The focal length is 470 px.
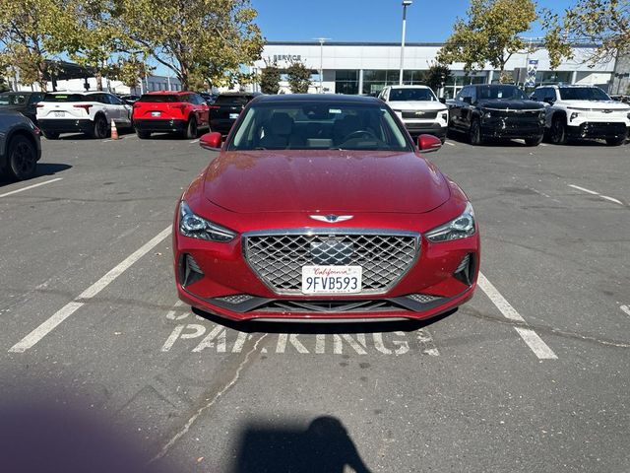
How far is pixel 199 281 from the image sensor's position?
288cm

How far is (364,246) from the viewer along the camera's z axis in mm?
2705

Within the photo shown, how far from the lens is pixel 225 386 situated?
2668 millimetres

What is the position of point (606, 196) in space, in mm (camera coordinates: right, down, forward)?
(4801, -656, 7754)

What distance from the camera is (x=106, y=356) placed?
295 centimetres

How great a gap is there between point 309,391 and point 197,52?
24.8 meters

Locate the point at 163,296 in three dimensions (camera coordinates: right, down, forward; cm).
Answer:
(-122, 48, 381)

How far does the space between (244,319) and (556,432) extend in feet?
5.70

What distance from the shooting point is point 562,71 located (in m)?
56.5

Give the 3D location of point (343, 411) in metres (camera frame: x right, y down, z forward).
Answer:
(0.15, 0.92, 2.48)

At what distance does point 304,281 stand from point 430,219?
0.84m

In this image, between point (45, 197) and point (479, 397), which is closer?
point (479, 397)

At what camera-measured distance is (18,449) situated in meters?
2.17

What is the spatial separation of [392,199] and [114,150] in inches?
502

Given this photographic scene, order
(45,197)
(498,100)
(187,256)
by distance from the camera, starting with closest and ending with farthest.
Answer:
(187,256) → (45,197) → (498,100)

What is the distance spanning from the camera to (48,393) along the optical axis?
259 centimetres

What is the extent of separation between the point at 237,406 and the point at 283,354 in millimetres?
557

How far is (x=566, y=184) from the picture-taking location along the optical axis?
871cm

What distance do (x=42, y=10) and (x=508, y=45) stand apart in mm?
26882

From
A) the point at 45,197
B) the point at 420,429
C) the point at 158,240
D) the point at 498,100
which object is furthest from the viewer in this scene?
the point at 498,100

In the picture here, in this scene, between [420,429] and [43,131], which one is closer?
[420,429]

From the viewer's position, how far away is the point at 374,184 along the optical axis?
3.16m

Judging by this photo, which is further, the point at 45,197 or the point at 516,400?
the point at 45,197
